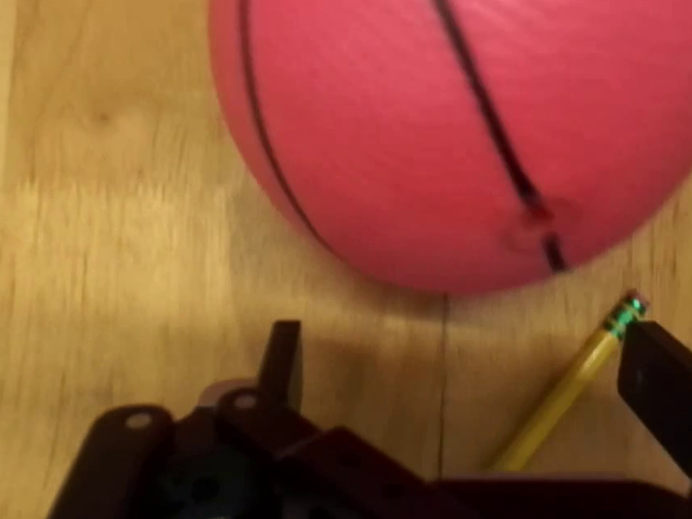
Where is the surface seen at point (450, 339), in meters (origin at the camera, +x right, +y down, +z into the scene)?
(0.035, 0.027, 0.202)

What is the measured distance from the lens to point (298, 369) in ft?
0.455

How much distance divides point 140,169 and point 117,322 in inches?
2.08

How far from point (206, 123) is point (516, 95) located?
4.94 inches

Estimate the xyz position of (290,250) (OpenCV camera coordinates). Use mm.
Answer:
(-19, -3, 204)

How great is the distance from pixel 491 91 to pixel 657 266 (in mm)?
126

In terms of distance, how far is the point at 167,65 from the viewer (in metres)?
0.208

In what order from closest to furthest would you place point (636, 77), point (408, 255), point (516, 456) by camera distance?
point (636, 77) < point (408, 255) < point (516, 456)

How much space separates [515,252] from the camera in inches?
5.30

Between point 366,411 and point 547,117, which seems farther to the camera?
point 366,411

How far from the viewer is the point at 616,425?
200mm

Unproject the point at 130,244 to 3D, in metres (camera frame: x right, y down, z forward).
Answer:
(-0.073, -0.005, 0.204)

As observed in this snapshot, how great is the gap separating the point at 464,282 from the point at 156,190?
11.5cm

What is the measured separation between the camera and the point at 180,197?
0.672 ft

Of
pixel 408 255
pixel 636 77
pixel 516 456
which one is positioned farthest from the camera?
pixel 516 456

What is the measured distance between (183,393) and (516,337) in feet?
0.373

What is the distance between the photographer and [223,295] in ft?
0.665

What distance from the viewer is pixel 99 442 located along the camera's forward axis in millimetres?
101

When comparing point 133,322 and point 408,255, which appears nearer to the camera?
point 408,255

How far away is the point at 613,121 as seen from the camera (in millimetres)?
115

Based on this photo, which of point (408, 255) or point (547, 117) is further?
point (408, 255)

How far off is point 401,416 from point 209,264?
0.083m

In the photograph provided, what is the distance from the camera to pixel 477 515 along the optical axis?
7.9 cm
